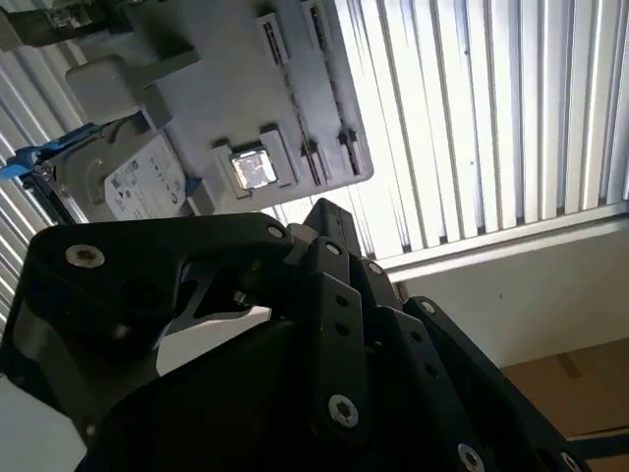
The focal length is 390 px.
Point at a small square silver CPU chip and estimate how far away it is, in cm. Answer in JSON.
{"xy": [254, 169], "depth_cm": 35.1}
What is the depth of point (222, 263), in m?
0.097
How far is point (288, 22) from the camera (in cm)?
29.8
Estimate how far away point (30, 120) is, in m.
0.349
